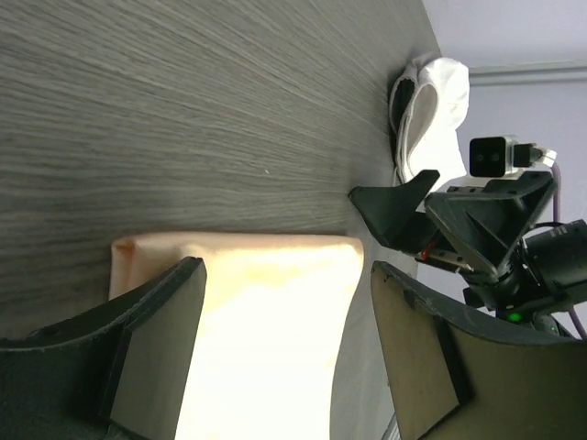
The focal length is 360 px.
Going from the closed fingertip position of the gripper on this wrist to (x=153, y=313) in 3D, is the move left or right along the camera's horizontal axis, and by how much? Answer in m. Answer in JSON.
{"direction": "left", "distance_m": 0.033}

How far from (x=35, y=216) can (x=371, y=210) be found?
0.284 m

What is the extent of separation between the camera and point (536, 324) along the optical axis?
1.135 feet

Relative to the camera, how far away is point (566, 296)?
1.108ft

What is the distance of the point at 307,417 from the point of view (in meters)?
0.309

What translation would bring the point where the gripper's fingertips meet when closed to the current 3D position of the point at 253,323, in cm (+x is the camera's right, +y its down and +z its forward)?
(-2.1, 4.2, 6.4)

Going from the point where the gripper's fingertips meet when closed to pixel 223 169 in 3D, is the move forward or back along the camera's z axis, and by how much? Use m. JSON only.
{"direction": "forward", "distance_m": 0.036}

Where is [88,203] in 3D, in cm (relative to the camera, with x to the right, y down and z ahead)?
(-7.2, -0.6, 12.6)

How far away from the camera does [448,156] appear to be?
1.850ft

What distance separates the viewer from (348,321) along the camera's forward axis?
1.275 ft

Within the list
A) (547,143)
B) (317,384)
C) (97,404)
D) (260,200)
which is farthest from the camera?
(547,143)

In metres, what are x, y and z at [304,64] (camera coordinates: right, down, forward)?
(0.007, -0.106, 0.241)

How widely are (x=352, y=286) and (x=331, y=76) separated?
18.8cm

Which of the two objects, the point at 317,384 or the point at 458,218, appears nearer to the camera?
the point at 458,218

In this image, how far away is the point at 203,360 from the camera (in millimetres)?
179

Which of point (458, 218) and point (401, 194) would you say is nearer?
point (458, 218)

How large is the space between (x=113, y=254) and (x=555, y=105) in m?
0.779

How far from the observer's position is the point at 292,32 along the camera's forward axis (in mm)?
223

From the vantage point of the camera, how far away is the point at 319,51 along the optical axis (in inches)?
10.11

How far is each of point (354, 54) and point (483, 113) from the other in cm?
51.0

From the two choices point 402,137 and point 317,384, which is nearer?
point 317,384

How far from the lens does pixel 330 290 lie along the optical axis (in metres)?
0.306

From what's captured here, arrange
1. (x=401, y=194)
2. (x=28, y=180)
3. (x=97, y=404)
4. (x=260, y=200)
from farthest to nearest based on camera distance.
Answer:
1. (x=401, y=194)
2. (x=260, y=200)
3. (x=28, y=180)
4. (x=97, y=404)

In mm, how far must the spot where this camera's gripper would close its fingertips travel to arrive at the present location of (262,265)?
62

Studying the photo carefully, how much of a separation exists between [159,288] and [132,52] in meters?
0.089

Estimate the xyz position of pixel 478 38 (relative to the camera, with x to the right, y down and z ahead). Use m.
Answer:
(0.296, -0.297, 0.574)

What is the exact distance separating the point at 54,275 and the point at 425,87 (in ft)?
1.302
